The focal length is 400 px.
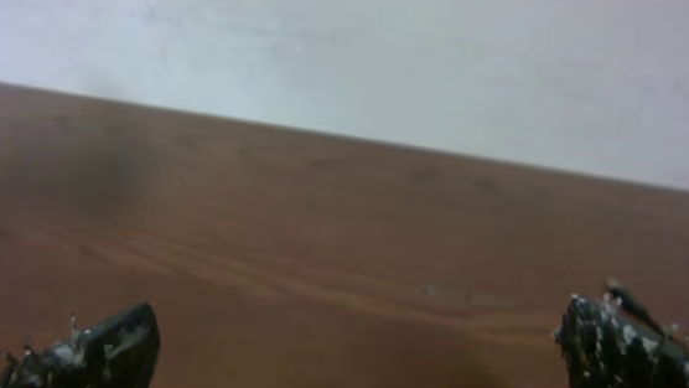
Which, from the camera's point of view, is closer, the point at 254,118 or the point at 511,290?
the point at 511,290

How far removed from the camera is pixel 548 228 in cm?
45.3

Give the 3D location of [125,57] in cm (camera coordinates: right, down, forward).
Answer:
(-34.4, -21.5, 63.9)

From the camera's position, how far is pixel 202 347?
286mm

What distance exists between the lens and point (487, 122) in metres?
0.578

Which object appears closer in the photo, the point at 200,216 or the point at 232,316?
the point at 232,316

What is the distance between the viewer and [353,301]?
0.334 meters

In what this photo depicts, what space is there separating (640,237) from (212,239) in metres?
0.470

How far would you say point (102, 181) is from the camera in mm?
464

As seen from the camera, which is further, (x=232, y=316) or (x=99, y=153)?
(x=99, y=153)

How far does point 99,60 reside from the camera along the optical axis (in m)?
0.649

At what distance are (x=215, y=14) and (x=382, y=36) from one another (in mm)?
242

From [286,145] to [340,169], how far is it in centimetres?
9.7

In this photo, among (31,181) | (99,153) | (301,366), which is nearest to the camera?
(301,366)

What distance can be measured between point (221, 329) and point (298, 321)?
5.7 centimetres

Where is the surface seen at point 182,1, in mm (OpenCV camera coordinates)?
(-231, -275, 580)

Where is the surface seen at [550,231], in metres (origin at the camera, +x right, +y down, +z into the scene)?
(0.233, 0.042, 0.448)

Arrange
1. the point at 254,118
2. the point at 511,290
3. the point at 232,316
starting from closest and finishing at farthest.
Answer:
the point at 232,316 < the point at 511,290 < the point at 254,118

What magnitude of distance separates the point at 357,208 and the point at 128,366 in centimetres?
37.9

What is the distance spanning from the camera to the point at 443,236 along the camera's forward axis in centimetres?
42.5

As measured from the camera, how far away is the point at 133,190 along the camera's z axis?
1.489 feet

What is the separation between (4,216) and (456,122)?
547mm

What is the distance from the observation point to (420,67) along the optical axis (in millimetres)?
560
